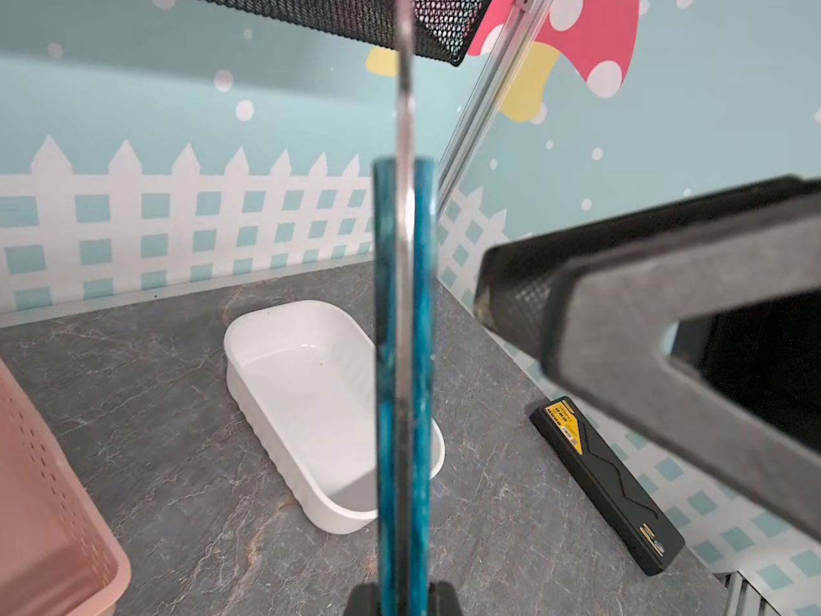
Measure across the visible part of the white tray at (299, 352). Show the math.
Real size ≈ 22.1 cm
Edge pixels: (298, 302), (301, 506)
Size in the image = √((301 − 298)² + (506 − 302)²) = 204 px
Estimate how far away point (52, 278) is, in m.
0.463
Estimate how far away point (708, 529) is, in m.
0.653
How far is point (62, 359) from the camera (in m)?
0.422
